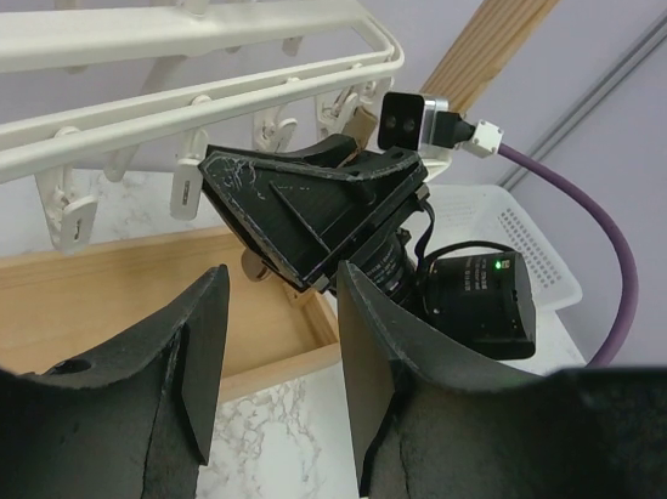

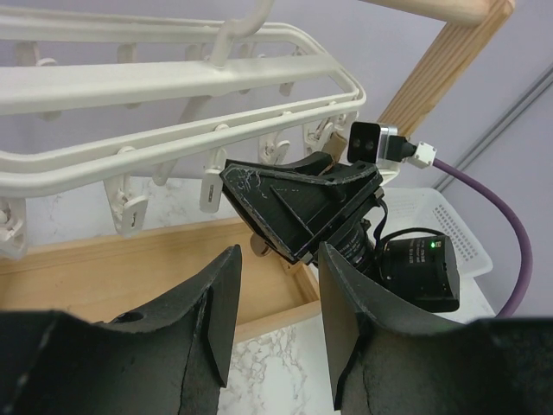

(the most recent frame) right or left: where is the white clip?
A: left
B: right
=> A
